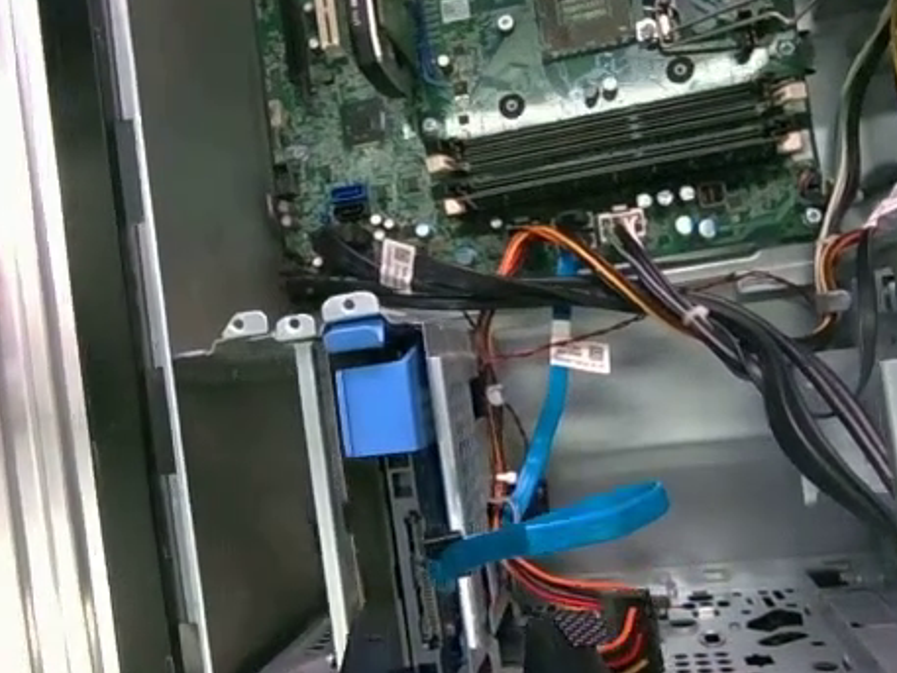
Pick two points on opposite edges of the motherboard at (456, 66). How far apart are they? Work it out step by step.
Real size ≈ 25.4 cm
Endpoints: (263, 66), (809, 66)
Apparent size = 809 - 263 = 546 px
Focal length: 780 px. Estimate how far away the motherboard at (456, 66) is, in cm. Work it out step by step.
Depth = focal length · real size / apparent size = 780 · 25.4 / 546 = 36.3 cm
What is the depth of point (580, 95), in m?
0.354
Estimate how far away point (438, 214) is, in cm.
37.0
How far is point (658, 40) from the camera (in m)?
0.343
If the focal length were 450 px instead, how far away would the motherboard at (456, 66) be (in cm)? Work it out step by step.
Depth = focal length · real size / apparent size = 450 · 25.4 / 546 = 20.9 cm
